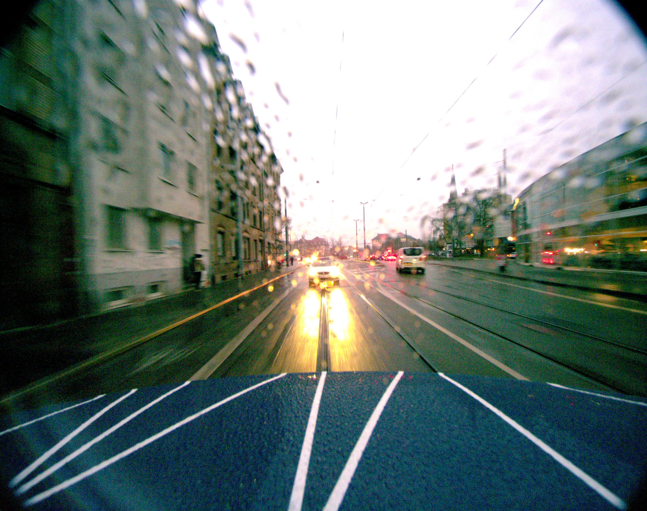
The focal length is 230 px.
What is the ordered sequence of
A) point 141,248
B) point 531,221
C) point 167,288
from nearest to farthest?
point 141,248, point 167,288, point 531,221

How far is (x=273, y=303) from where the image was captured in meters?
8.61

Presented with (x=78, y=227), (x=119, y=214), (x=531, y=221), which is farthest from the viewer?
(x=531, y=221)

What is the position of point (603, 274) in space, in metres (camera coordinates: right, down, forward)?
(14.05, 0.85, 11.46)

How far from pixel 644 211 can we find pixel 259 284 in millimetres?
19671

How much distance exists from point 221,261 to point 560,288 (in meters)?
17.9

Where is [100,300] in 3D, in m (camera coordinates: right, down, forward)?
(-6.77, 1.28, 6.87)

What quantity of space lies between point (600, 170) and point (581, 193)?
2.00m

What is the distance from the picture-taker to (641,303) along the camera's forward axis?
647cm

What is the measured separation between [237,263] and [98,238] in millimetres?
10431

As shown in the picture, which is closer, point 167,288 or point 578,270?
point 167,288

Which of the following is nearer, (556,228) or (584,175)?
(584,175)

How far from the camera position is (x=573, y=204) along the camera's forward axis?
15.6 meters

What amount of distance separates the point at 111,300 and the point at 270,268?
2032 centimetres

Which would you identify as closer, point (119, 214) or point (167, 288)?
point (119, 214)

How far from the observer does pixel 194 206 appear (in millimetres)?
10847

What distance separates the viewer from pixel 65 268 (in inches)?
233

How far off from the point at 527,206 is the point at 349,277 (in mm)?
21596

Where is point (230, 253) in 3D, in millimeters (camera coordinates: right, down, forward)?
(-6771, -297, 16340)

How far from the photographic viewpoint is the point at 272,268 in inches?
1138

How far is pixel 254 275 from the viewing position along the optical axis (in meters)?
20.4

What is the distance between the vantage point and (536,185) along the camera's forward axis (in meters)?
18.9

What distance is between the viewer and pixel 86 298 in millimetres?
6336
